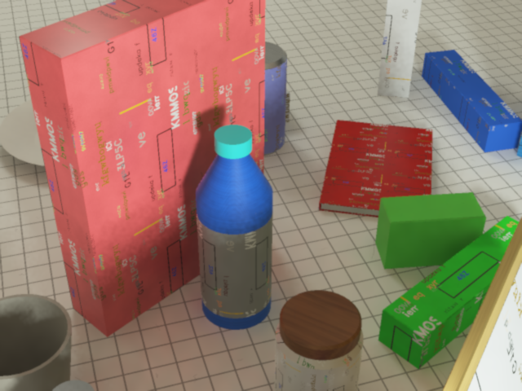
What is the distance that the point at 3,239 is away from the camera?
0.81m

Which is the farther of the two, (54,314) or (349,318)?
(54,314)

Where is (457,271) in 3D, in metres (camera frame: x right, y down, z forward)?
(0.179, 0.070, 0.711)

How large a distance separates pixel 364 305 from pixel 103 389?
25.0 cm

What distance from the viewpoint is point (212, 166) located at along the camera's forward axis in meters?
0.63

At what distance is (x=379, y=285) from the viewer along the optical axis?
754 millimetres

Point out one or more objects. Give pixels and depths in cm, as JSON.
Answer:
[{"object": "book", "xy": [375, 166], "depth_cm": 89.4}, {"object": "box", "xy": [472, 101], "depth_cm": 96.0}]

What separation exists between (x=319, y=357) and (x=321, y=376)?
0.02 m

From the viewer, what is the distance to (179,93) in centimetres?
63.1

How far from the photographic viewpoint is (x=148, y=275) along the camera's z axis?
70.3 centimetres

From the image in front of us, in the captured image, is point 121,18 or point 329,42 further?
point 329,42

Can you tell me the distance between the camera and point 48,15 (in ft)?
4.07

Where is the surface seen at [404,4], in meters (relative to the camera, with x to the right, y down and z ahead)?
(0.178, -0.237, 0.963)

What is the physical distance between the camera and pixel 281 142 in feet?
3.06

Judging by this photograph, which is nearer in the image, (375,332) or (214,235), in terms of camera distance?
(214,235)

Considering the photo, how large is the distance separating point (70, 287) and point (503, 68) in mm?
706

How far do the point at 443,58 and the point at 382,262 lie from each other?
1.295 feet

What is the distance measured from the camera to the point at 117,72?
573mm
